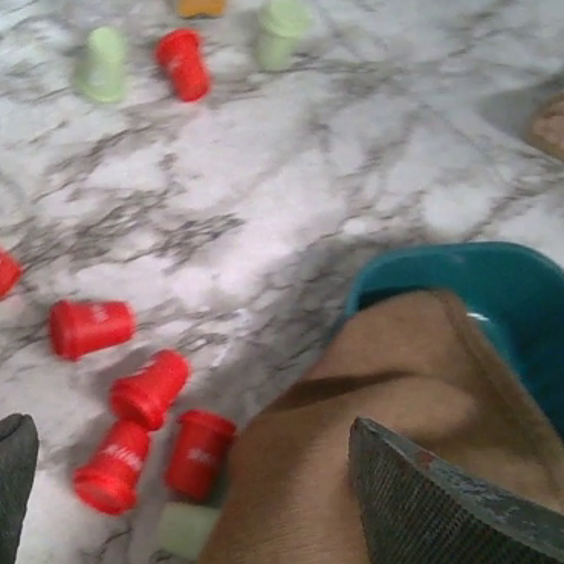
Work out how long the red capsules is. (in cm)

4.5 cm

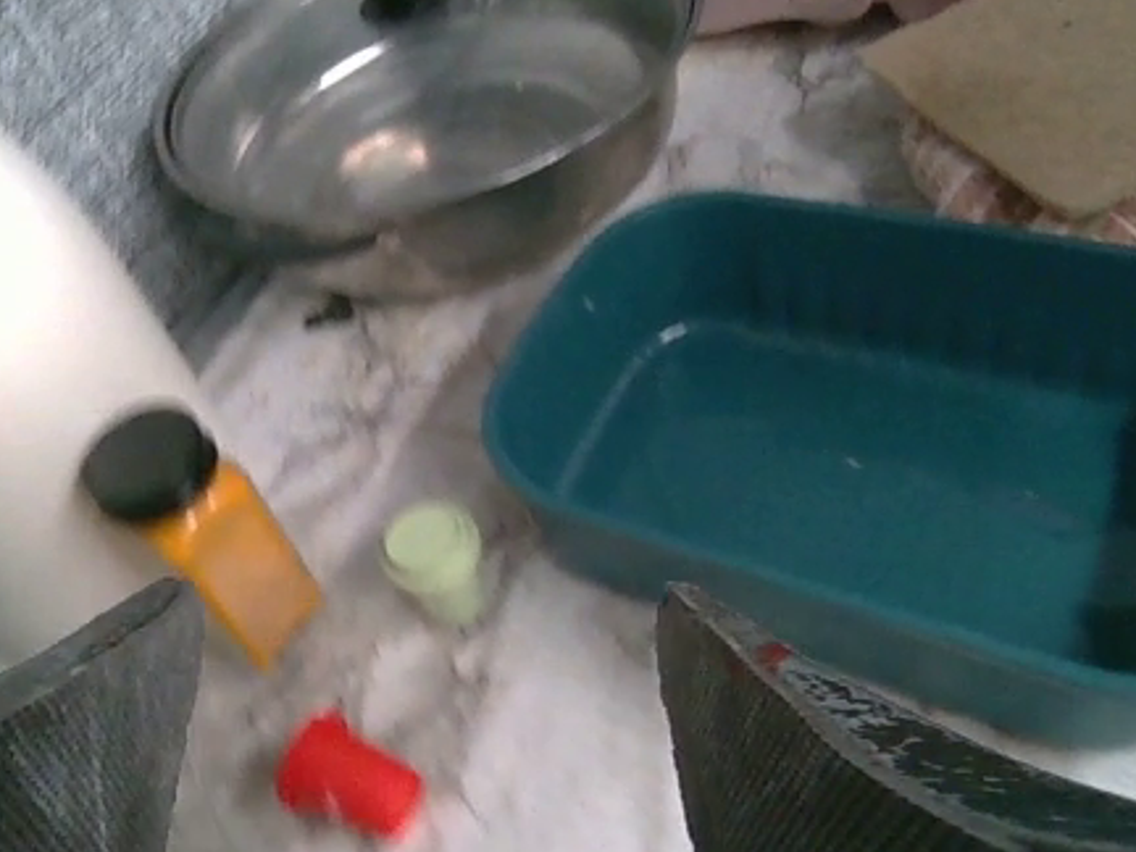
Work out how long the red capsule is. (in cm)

4.9 cm

